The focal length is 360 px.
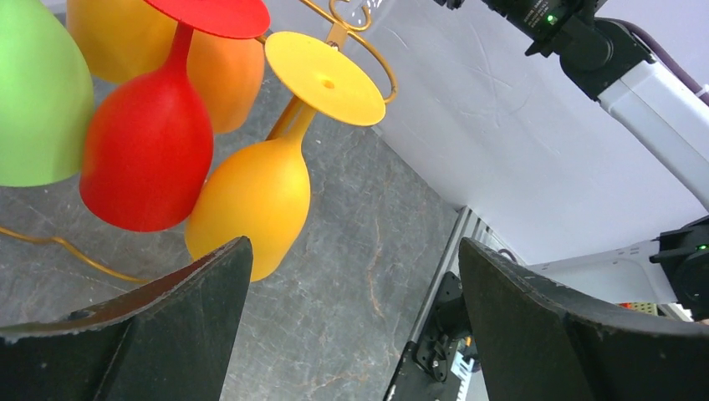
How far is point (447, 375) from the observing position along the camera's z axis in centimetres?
57.4

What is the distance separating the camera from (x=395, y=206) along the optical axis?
708 millimetres

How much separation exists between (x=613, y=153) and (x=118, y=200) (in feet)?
2.443

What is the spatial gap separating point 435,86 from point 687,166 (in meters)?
0.454

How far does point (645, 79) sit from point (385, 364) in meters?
0.464

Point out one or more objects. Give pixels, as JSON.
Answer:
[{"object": "yellow glass", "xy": [250, 200]}]

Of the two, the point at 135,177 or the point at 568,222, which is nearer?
the point at 135,177

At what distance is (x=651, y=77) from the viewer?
1.081ft

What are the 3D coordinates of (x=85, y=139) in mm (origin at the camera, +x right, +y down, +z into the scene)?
(-184, -41, 240)

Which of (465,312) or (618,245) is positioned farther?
(618,245)

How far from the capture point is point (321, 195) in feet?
2.027

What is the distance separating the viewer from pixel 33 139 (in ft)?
0.715

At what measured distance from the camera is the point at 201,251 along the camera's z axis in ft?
0.864

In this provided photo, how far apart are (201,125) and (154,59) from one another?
6.16 inches

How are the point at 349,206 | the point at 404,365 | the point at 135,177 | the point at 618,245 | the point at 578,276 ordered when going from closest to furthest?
the point at 135,177, the point at 578,276, the point at 404,365, the point at 349,206, the point at 618,245

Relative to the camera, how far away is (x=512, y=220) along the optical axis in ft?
2.666

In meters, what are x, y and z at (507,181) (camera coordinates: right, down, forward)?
(0.313, -0.042, 0.764)

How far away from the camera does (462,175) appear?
80.2cm
